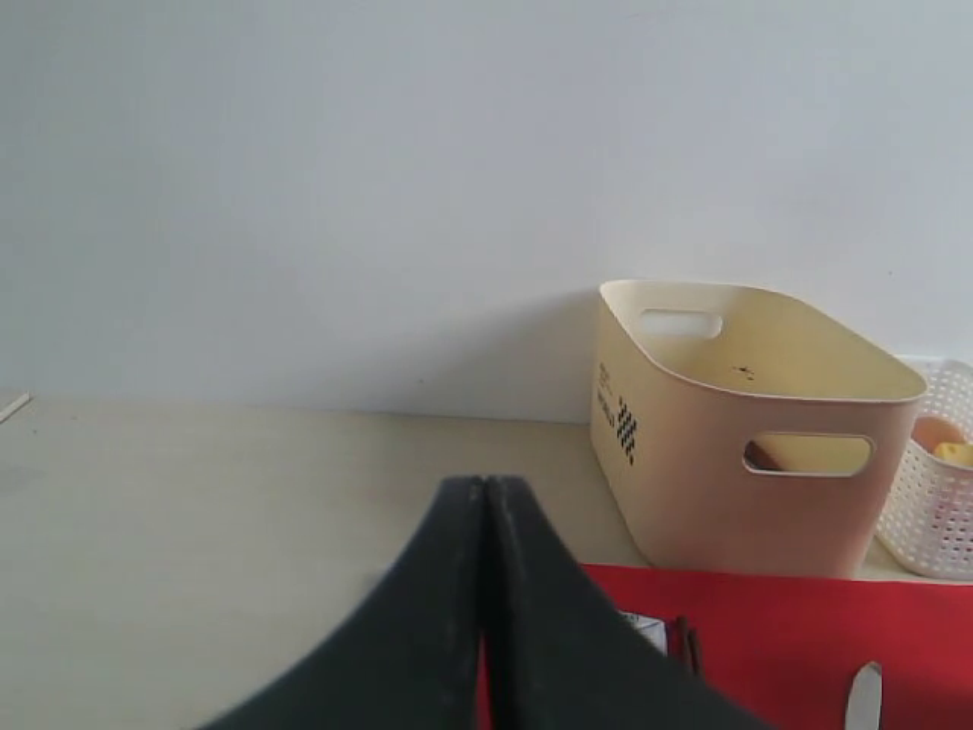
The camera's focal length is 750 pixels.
The breadth of the basket at [738, 368] is about 22.8 cm.
In camera coordinates, the basket at [738, 368] has a depth of 66.9 cm.
